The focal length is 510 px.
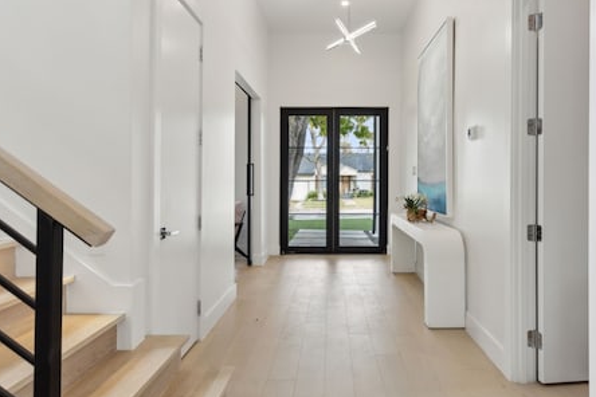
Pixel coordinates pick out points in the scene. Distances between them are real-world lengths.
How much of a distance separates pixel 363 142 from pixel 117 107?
5.25 m

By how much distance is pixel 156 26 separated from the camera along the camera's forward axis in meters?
2.59

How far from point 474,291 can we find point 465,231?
480 millimetres

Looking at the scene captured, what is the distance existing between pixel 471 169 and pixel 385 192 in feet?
11.9

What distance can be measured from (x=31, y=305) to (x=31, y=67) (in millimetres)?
1701

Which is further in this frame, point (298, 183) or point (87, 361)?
point (298, 183)

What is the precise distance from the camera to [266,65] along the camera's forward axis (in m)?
6.95

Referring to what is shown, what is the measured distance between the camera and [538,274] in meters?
2.73

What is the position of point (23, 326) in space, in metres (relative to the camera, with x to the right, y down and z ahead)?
(-1.08, 0.50, 2.12)

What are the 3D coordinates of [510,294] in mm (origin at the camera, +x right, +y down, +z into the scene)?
(1188, 534, 2812)

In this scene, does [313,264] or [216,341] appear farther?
[313,264]

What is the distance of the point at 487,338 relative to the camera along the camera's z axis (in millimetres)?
3219

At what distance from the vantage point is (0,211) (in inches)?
95.0

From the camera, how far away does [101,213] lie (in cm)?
238

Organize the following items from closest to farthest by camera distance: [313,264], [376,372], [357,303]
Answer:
[376,372] < [357,303] < [313,264]

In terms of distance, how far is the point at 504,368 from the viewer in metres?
2.90

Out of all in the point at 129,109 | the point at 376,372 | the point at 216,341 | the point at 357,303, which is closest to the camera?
the point at 129,109

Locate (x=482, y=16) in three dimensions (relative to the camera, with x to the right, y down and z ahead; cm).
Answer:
(125, -123, 334)

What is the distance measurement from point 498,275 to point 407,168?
3725 millimetres

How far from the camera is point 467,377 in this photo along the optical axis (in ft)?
9.39

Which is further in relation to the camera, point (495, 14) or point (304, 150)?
point (304, 150)

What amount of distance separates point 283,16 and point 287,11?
0.22 metres

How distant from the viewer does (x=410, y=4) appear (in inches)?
239
